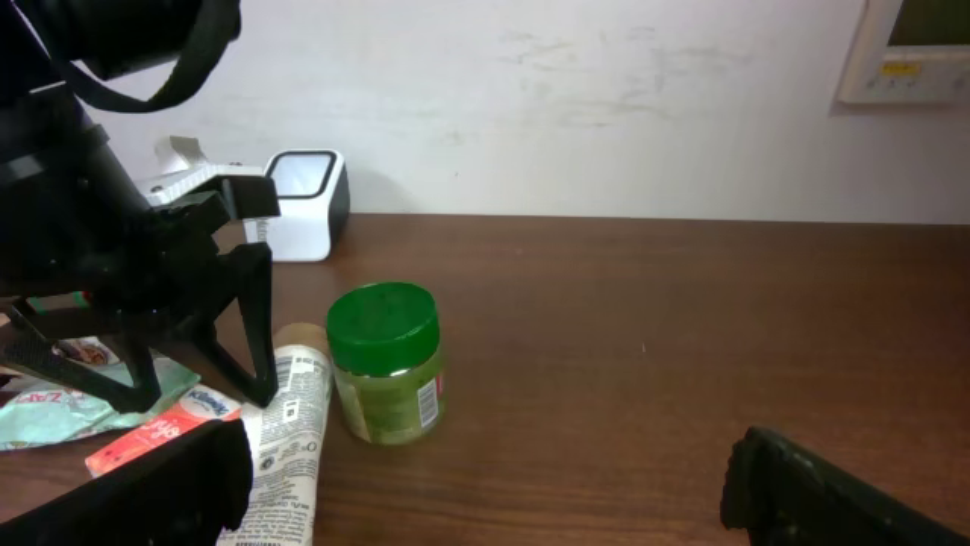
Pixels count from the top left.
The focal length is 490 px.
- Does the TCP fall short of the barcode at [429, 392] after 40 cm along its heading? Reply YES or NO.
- NO
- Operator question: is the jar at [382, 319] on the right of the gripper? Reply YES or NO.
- NO
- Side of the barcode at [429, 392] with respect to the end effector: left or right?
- left
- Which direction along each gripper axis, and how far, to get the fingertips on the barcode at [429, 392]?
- 3.2 cm left, 12.1 cm down and 17.1 cm forward
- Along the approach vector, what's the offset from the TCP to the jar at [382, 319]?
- approximately 17.6 cm
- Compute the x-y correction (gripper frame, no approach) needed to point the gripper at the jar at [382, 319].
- 5.8 cm left and 7.3 cm down
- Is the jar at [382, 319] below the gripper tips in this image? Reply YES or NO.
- NO
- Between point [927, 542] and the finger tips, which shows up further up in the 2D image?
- the finger tips
